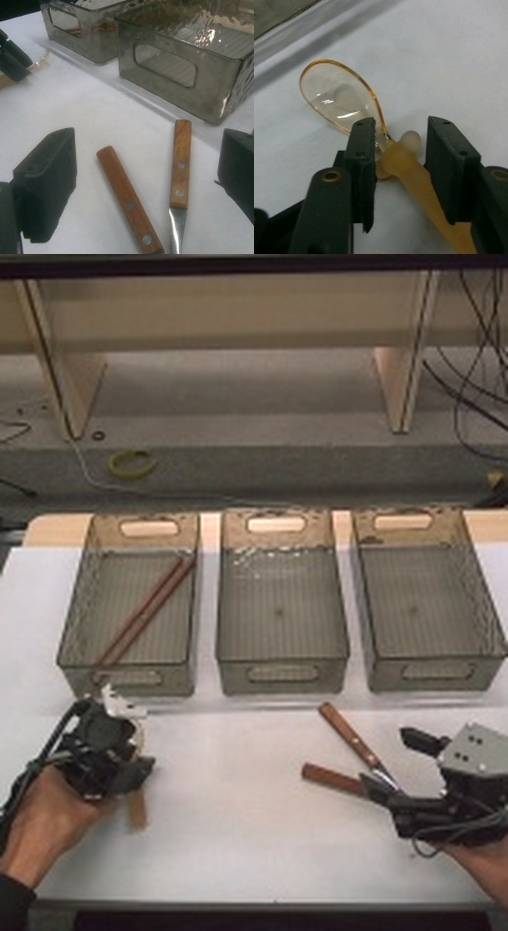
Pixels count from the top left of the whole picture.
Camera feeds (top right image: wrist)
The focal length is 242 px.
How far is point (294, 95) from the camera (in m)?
0.12
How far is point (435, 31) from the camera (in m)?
0.13
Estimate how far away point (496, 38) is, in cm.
12.5
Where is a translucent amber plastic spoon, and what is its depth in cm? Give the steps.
Location: (340, 99)
Endpoints: (377, 173), (416, 134)
Span in the image = sqrt((416 - 377)**2 + (173 - 134)**2) = 55 px
Actual span ~ 2.6 cm
Depth = focal length * actual span / span in the image = 242 * 2.6 / 55 = 11.4 cm
